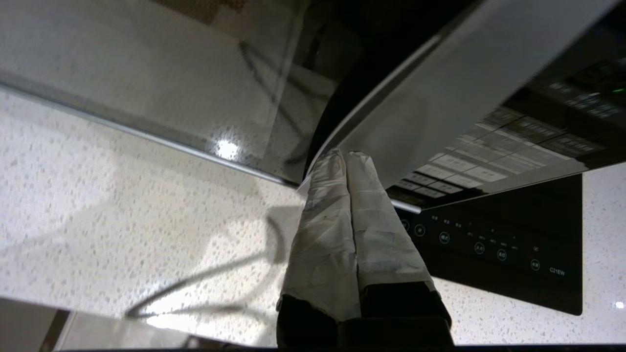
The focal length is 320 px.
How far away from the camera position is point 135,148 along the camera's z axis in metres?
0.299

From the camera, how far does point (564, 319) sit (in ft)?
1.215

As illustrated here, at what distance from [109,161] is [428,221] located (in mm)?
327

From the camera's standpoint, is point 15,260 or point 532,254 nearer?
point 15,260

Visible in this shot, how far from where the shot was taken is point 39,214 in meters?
0.268

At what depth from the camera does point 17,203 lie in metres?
0.266

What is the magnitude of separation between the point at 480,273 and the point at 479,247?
1.12 inches

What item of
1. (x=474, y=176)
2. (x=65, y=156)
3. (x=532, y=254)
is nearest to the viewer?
(x=474, y=176)

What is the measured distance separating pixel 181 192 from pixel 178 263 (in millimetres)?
65

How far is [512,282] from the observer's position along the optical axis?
14.23 inches

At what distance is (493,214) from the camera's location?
0.375 meters

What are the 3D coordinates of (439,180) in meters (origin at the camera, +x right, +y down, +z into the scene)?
(0.093, 0.000, 0.233)

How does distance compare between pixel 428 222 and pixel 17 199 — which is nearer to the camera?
pixel 17 199

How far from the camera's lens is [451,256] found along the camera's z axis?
351 millimetres

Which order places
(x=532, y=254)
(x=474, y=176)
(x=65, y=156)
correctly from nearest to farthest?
(x=474, y=176) → (x=65, y=156) → (x=532, y=254)

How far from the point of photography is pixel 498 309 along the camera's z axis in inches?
13.80

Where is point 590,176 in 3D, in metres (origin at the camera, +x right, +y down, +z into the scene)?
(0.386, -0.006, 0.441)

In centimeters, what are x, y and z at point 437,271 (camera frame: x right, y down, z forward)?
(13.4, 9.8, 34.3)

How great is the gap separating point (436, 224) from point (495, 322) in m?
0.124

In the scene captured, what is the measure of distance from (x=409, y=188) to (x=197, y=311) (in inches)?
8.36

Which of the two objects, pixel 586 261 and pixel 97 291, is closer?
pixel 97 291

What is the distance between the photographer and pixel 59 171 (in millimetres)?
279

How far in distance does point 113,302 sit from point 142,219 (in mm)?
72
